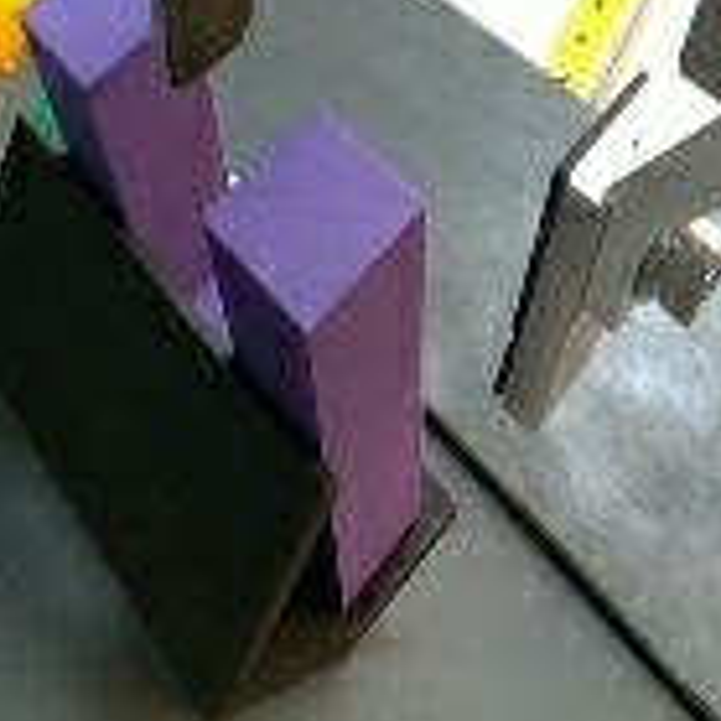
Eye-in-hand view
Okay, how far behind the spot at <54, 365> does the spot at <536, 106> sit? 30.3 cm
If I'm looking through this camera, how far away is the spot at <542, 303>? 11.4 cm
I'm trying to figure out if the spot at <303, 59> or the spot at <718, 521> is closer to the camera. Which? the spot at <718, 521>
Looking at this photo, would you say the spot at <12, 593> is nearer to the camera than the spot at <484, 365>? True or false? true
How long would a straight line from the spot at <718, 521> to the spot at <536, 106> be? 21.7 cm
